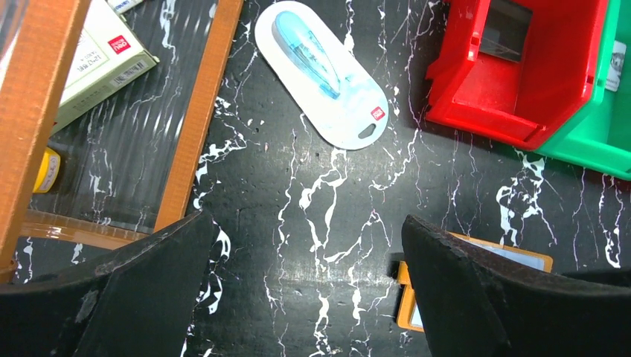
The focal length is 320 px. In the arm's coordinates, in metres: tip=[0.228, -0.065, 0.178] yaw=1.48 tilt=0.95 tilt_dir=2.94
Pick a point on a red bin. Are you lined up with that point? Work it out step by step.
Red bin: at (504, 100)
Going straight down, the gripper lands at: (281, 210)
Gap right in the image ≈ 0.242 m
Gap up in the image ≈ 0.118 m
Image right, in the arm's axes = (cos(yaw), sin(yaw)) = (cos(1.48), sin(1.48)) = (0.091, 0.996)
Image up, in the arm's axes = (-sin(yaw), cos(yaw)) = (-0.996, 0.091)
Move = gap right × image right + gap up × image up = 0.242 × (0.091, 0.996) + 0.118 × (-0.996, 0.091) = (-0.096, 0.252) m
Target = tip + move = (0.228, -0.065) + (-0.096, 0.252) = (0.132, 0.187) m
Distance to move = √((-0.096)² + 0.252²) = 0.270 m
Lined up (within 0.02 m)? 0.270 ≥ 0.02, so no
